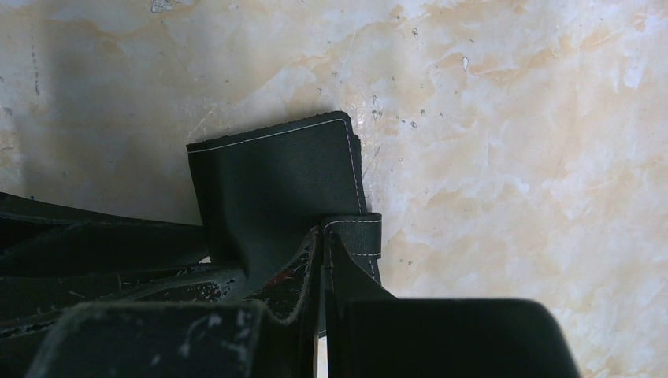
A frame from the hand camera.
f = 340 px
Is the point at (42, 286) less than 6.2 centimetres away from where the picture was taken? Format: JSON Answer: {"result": false}
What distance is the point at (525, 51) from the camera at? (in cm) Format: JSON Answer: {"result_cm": 17.3}
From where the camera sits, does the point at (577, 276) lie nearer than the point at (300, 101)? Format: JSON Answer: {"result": false}
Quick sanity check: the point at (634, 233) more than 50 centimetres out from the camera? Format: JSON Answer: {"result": false}
